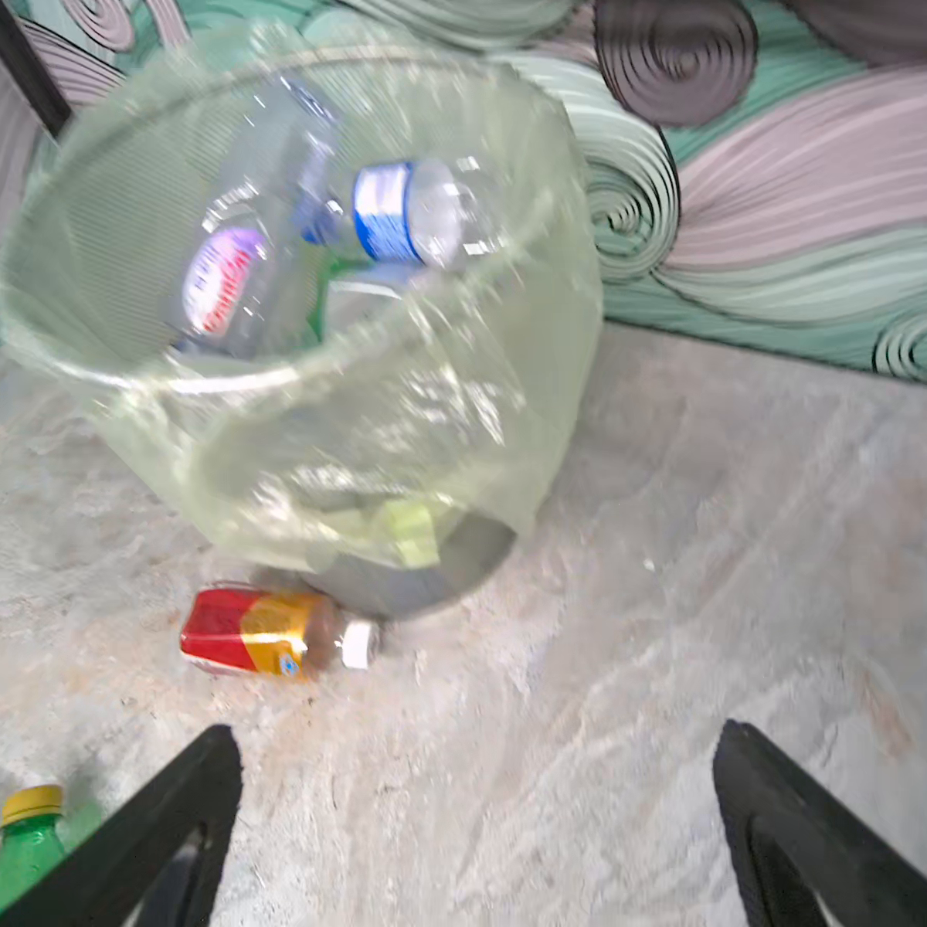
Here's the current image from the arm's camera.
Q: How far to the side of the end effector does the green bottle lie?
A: left 0.268 meters
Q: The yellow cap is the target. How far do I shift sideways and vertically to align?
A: left 0.276 meters; down 0.244 meters
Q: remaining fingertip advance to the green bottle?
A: roughly 0.121 meters
